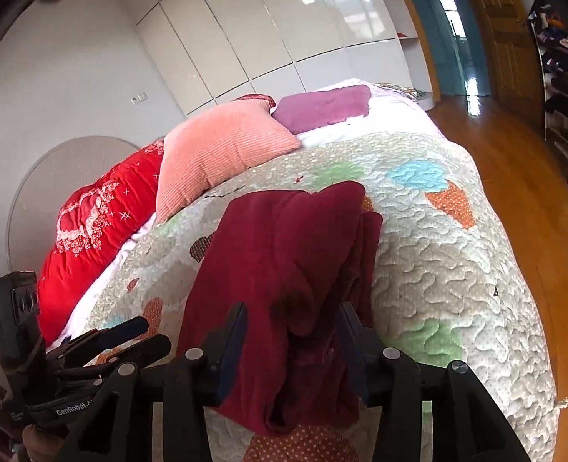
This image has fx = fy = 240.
<question>How far is the surface at (127, 303) from where the picture was taken? [cm]</question>
<answer>About 38.6 centimetres</answer>
<question>How far is the surface at (261, 110) from where the picture was taken? [cm]</question>
<answer>About 61.0 centimetres</answer>
<question>How far is the surface at (97, 308) from where the picture was taken? [cm]</question>
<answer>About 41.6 centimetres</answer>
<question>How far is the surface at (405, 116) from where the picture was taken? [cm]</question>
<answer>About 49.9 centimetres</answer>
<question>How far is the surface at (387, 274) from where the picture was taken? [cm]</question>
<answer>About 21.1 centimetres</answer>
